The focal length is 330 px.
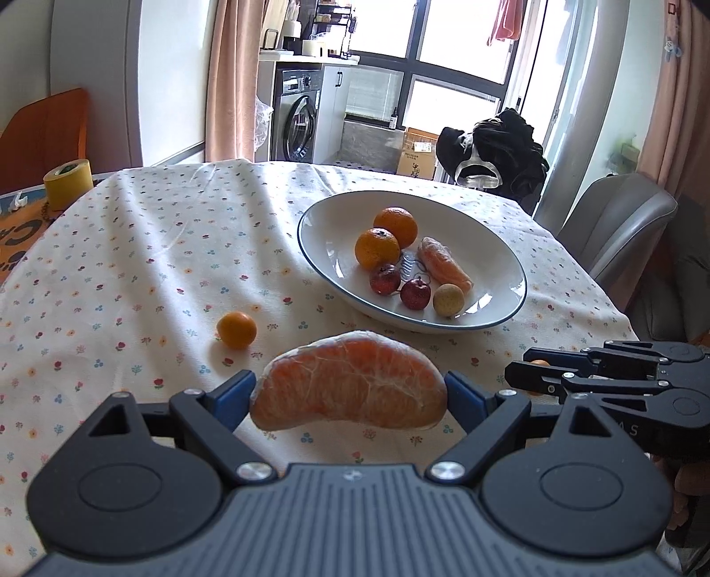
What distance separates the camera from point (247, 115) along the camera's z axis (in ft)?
3.647

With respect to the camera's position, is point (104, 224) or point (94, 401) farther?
point (104, 224)

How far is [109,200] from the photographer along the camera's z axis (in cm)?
33.5

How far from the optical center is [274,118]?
1468mm

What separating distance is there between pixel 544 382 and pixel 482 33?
9.253 ft

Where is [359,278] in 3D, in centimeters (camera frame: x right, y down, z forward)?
(0.7, -1.5, 28.0)

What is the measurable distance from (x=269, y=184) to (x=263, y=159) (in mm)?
1279

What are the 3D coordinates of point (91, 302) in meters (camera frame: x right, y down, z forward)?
(-0.218, 0.005, 0.214)

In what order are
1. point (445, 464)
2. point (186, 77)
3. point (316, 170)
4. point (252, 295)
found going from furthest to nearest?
point (186, 77), point (316, 170), point (252, 295), point (445, 464)

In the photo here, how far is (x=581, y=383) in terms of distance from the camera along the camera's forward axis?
145mm

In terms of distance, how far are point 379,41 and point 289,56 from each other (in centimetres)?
140.9

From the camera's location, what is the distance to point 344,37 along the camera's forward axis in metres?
2.040

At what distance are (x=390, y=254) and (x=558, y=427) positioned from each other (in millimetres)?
225

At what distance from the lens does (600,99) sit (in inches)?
31.61

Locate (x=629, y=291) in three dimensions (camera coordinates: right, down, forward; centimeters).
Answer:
(110.5, -1.7, 96.3)

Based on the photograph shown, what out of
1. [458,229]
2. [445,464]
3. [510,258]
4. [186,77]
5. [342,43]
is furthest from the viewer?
[342,43]

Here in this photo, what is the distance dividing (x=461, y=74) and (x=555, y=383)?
2.800 m

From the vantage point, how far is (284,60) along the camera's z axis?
1.257 m

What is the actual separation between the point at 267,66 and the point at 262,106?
235mm

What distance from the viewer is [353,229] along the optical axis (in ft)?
1.070

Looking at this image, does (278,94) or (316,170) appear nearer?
(316,170)

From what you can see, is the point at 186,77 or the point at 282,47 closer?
the point at 186,77

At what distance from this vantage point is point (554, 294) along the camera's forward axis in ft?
1.067
